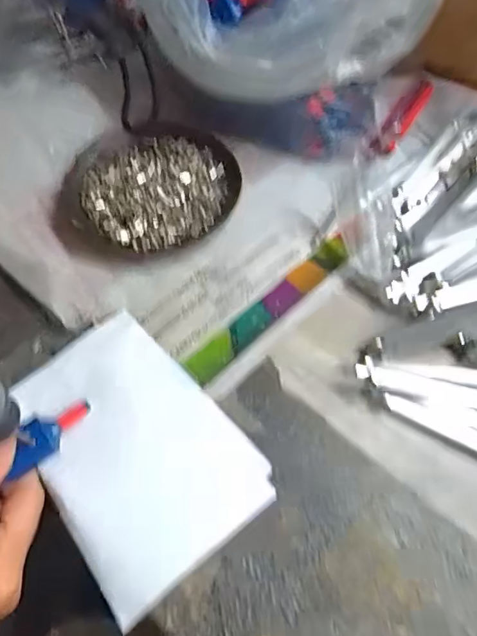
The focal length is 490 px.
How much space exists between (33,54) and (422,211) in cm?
34.9

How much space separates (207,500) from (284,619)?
0.063 m

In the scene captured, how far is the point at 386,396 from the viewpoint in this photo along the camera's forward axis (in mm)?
272

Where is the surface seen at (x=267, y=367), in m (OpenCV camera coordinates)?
(0.017, 0.029, 0.285)

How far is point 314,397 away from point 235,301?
7.8cm

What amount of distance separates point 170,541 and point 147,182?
230mm

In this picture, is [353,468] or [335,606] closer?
[335,606]

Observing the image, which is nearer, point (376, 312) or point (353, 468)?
point (353, 468)

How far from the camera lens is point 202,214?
326 mm

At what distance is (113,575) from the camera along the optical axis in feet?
0.764

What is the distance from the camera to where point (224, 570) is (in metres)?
0.230

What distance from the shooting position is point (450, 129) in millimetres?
366

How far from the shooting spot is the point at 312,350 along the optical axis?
0.291 meters

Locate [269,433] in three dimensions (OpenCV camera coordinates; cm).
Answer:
(1.7, 6.3, 26.7)

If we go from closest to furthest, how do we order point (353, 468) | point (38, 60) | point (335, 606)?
point (335, 606) → point (353, 468) → point (38, 60)

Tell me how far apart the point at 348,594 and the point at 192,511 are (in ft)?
0.272

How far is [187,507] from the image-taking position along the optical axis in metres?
0.248

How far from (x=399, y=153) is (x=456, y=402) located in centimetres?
19.1

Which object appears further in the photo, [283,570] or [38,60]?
[38,60]

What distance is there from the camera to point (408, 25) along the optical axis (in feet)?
1.020

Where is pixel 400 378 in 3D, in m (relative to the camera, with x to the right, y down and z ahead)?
(0.091, 0.034, 0.275)

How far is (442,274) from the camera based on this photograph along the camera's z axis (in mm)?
298

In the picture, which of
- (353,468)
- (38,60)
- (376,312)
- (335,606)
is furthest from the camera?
(38,60)
